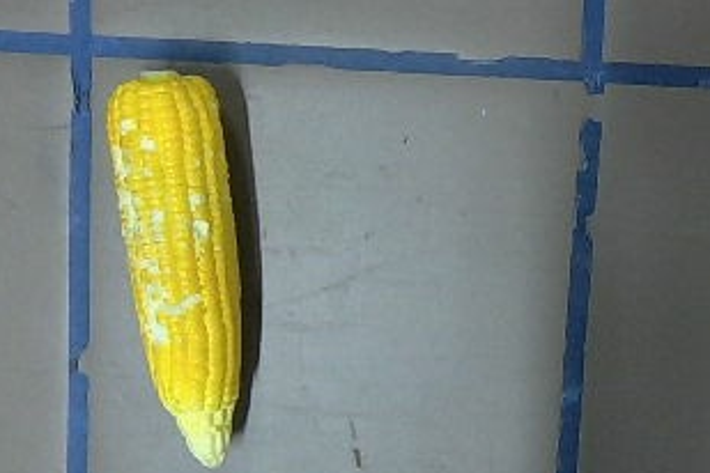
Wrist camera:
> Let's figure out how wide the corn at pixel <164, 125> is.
45 millimetres or so.
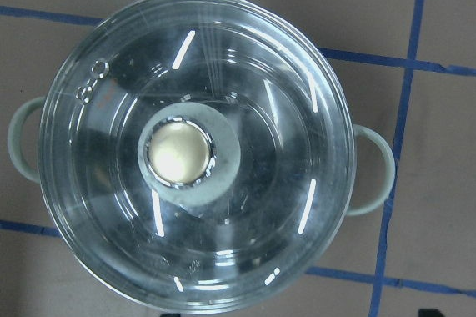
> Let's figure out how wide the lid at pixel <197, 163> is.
238 millimetres or so.
